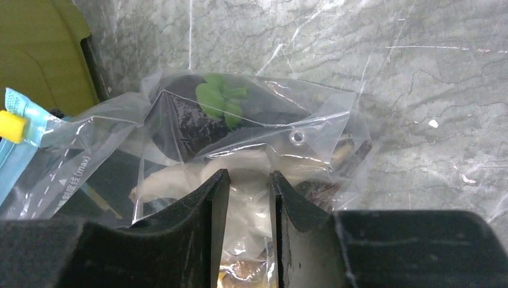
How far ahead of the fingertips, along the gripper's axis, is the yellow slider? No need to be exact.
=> 2 centimetres
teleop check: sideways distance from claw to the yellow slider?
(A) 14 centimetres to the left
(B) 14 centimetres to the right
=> A
